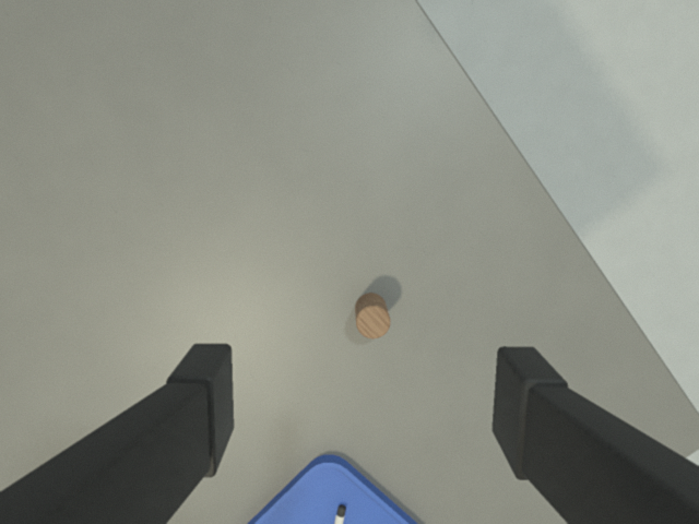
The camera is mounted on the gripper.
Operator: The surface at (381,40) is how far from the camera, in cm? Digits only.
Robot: 44.4
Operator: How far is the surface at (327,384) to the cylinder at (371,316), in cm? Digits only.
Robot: 9.3
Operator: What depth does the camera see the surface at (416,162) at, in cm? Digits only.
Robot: 46.1
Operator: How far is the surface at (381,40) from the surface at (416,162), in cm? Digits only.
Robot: 9.7
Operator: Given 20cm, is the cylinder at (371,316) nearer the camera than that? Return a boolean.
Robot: False
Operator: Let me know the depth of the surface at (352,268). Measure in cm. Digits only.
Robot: 47.6
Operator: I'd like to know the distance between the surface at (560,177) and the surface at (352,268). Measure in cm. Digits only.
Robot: 100.1
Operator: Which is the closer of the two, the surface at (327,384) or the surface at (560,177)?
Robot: surface at (327,384)
